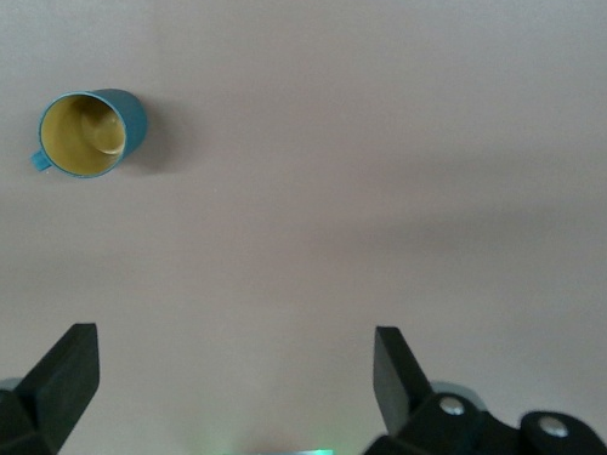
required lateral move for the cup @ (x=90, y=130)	left
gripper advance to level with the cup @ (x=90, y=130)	37 centimeters
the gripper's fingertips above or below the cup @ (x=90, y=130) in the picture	below
